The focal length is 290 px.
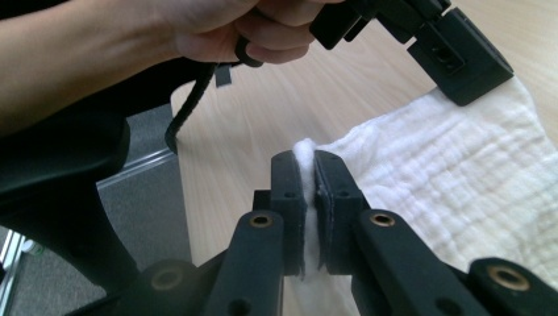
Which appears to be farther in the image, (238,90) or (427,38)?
(238,90)

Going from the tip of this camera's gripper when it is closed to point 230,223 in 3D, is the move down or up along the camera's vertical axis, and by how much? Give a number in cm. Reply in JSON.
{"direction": "down", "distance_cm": 4.7}

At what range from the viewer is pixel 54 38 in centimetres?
19.2

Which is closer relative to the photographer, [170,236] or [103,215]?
[103,215]

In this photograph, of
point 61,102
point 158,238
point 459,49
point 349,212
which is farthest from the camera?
point 158,238

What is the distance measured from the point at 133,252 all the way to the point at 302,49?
1039mm

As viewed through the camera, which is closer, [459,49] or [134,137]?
[459,49]

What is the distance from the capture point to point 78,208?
11.54 inches

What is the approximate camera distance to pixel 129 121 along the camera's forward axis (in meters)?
1.527

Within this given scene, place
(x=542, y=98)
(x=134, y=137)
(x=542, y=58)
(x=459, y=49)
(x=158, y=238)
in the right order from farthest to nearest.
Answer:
(x=134, y=137) → (x=158, y=238) → (x=542, y=58) → (x=542, y=98) → (x=459, y=49)

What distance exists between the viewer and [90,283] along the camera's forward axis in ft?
3.072

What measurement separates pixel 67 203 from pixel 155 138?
1.182 metres

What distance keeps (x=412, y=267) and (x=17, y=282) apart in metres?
1.384

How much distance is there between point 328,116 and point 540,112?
18.6cm

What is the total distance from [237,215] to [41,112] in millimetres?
180

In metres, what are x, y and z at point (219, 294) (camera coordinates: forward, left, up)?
(0.048, 0.010, -0.023)

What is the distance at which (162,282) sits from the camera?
2.17 inches

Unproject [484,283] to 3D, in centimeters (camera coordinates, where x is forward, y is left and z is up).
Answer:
(5.2, -3.8, -2.3)

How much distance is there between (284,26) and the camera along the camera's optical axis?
169 mm

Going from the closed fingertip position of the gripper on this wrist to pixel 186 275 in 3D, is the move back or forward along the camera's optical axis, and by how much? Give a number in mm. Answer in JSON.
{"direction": "back", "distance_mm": 56}

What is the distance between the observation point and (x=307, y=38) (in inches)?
7.04

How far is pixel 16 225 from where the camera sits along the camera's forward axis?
27.2 centimetres

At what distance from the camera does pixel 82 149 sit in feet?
0.832

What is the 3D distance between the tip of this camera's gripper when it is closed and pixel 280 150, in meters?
0.165

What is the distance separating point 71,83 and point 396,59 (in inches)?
13.00

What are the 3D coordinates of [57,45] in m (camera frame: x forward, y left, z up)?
(0.194, 0.151, 0.077)

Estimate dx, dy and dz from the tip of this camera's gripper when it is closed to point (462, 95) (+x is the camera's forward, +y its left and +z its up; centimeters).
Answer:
(1.8, -7.6, 3.5)
